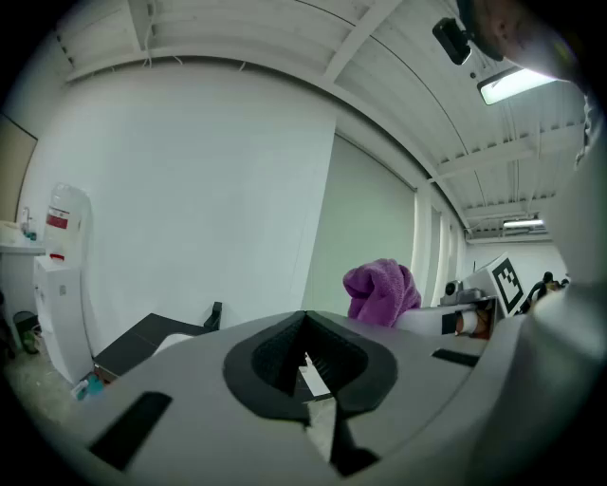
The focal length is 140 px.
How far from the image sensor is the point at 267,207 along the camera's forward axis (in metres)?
0.827

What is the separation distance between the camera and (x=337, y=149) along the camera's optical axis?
49.48 inches

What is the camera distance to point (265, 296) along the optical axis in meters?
0.796

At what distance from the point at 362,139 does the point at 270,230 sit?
4.829ft

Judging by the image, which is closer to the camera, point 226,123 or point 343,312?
point 226,123

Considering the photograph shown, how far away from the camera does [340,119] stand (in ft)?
3.870

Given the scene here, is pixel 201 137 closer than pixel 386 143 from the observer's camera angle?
Yes

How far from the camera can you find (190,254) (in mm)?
654

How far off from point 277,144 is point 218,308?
106.4cm

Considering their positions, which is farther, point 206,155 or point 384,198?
point 384,198

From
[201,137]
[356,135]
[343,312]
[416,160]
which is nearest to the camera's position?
[201,137]

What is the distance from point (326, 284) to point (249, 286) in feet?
1.887

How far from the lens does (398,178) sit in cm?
166.7

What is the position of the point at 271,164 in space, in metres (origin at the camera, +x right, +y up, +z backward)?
(-0.209, 0.504, -0.845)

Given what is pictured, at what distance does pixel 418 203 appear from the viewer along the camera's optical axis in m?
1.781

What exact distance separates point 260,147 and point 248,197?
1.203 ft

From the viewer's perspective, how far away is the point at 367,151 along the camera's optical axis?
4.639 ft

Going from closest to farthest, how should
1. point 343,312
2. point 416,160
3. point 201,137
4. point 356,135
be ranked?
point 201,137 < point 343,312 < point 356,135 < point 416,160

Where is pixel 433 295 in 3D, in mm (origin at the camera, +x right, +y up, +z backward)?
(2231, -911, -1878)

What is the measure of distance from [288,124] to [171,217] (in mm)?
1016

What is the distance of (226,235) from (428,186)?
2.713 m

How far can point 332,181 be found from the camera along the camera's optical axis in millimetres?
1196

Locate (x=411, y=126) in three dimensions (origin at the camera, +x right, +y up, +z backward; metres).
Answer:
(1.246, 1.354, -1.154)
